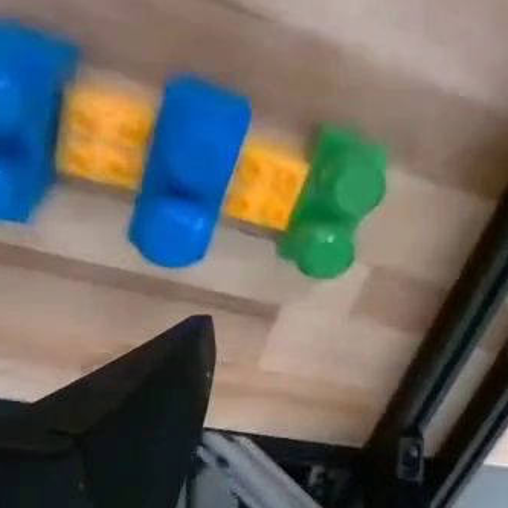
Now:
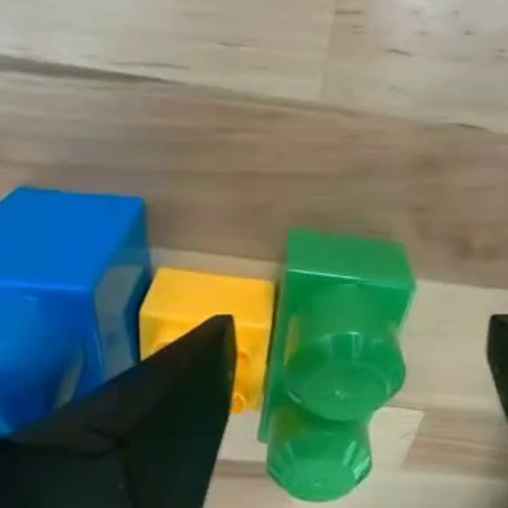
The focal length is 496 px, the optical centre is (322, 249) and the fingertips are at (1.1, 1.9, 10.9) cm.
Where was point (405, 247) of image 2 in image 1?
[378, 143]
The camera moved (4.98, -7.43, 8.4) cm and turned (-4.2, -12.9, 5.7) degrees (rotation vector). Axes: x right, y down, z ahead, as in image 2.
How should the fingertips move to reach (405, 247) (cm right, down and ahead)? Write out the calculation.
Match in image 1: (378, 143)
Lens distortion: small
Corrected for the turn = (378, 143) rotated by (4.2, 12.9, -5.7) degrees = (484, 86)
Disparity in y = 86 − 247 = -161 px
Pixels from centre = 86 − 249 = -163 px
Depth = (focal length × move down − pixels from centre × move ahead) / disparity = (496 × (-7.43) − (-163) × 8.4) / (-161) = (-3685.28 − (-1369.2)) / (-161) = -2316.08 / (-161) = 14.4 cm
Right of the camera = (x − centre x) × depth / focal length = (405 − 322) × 14.4 / 496 = 2.4 cm
Down from the camera = (y − centre y) × depth / focal length = (247 − 249) × 14.4 / 496 = -0.1 cm
From the fingertips = (right, down, depth) − fingertips = (2.4, -0.1, 14.4) − (1.1, 1.9, 10.9) = (1.3, -2.0, 3.5) cm
If I closed now, would that point be between the fingertips? no
